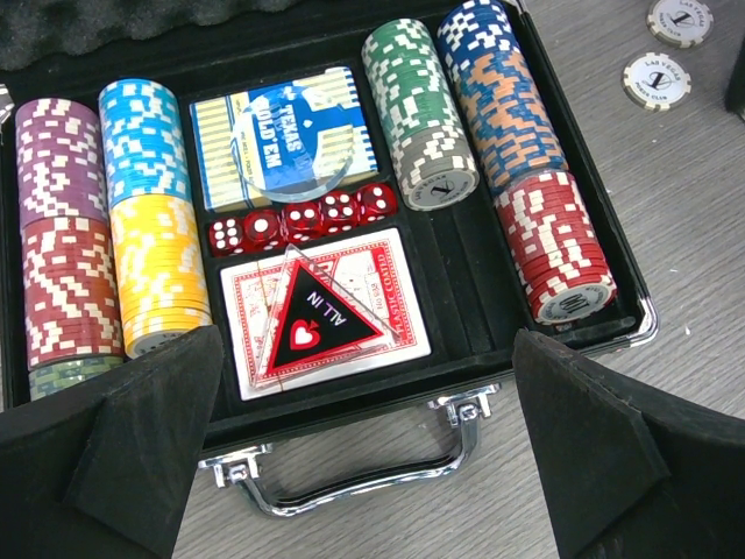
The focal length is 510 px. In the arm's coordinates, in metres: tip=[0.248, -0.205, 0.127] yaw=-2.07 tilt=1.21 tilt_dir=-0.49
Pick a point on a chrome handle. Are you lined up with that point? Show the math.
Chrome handle: at (466, 407)
Where the gripper would land if lowered straight down: (369, 379)
Gap right in the picture ≈ 0.042 m
Gap up in the picture ≈ -0.011 m
Picture right, in the arm's axes = (cos(yaw), sin(yaw)) = (cos(-2.07), sin(-2.07)) = (-0.479, -0.878)
Picture up, in the arm's axes = (-sin(yaw), cos(yaw)) = (0.878, -0.479)
Move = gap right × picture right + gap up × picture up = 0.042 × (-0.479, -0.878) + (-0.011) × (0.878, -0.479) = (-0.030, -0.032) m
Goal = tip + move = (0.248, -0.205) + (-0.030, -0.032) = (0.218, -0.237) m
Distance to move = √((-0.030)² + (-0.032)²) = 0.044 m
Lined up (within 0.02 m)? 0.044 ≥ 0.02, so no
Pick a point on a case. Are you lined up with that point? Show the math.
Case: at (267, 47)
Where the gripper would land if lowered straight down: (369, 379)
Gap right in the picture ≈ -0.054 m
Gap up in the picture ≈ 0.174 m
Picture right, in the arm's axes = (cos(yaw), sin(yaw)) = (cos(-2.07), sin(-2.07)) = (-0.479, -0.878)
Picture up, in the arm's axes = (-sin(yaw), cos(yaw)) = (0.878, -0.479)
Move = gap right × picture right + gap up × picture up = -0.054 × (-0.479, -0.878) + 0.174 × (0.878, -0.479) = (0.179, -0.036) m
Goal = tip + move = (0.248, -0.205) + (0.179, -0.036) = (0.427, -0.241) m
Distance to move = √(0.179² + (-0.036)²) = 0.183 m
Lined up (within 0.02 m)? 0.183 ≥ 0.02, so no
